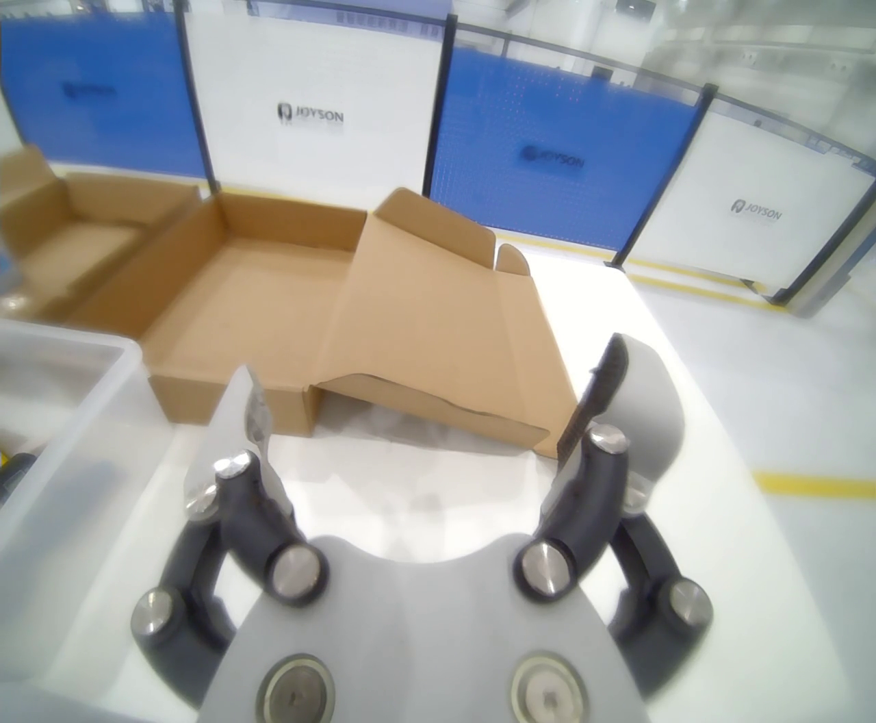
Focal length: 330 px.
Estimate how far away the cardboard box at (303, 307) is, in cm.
35.8
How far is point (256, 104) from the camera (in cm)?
192.7
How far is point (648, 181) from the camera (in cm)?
210.7
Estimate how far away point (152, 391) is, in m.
0.241
